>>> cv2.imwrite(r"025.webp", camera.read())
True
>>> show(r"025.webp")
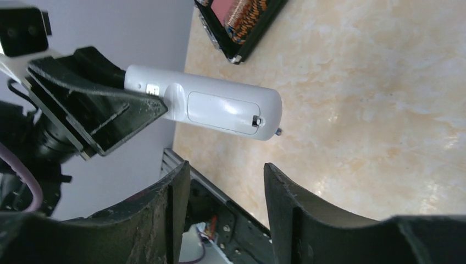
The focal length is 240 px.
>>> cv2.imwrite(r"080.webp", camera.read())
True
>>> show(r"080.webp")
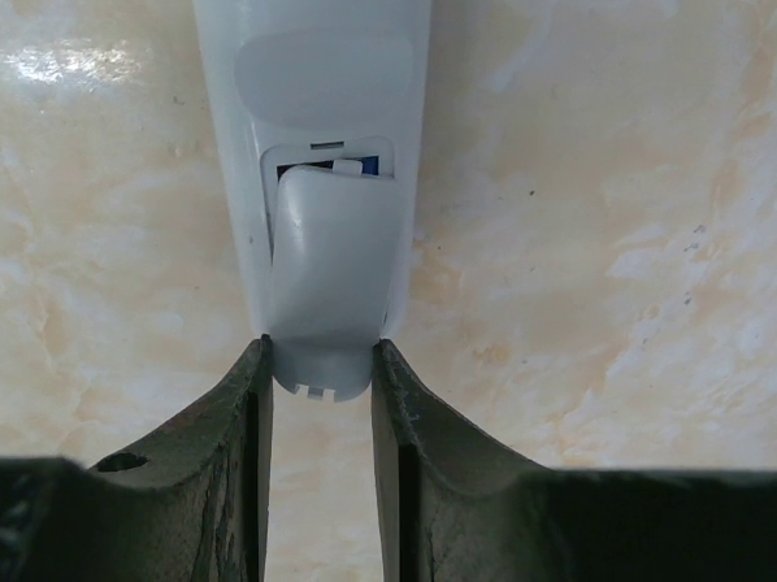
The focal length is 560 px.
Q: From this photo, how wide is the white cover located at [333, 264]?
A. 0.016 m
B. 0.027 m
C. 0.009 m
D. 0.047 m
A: B
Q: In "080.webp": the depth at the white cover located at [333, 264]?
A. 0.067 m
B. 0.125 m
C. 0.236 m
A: B
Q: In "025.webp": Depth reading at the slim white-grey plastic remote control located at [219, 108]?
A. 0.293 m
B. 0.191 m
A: B
